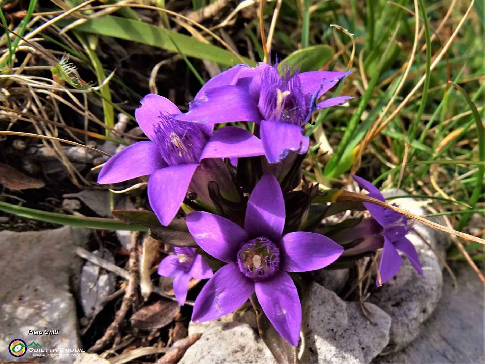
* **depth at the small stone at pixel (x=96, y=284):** 10.3 centimeters
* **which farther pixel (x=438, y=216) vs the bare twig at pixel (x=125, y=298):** pixel (x=438, y=216)
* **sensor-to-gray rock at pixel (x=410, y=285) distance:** 10.4 centimeters
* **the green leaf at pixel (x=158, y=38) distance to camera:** 11.6 centimeters
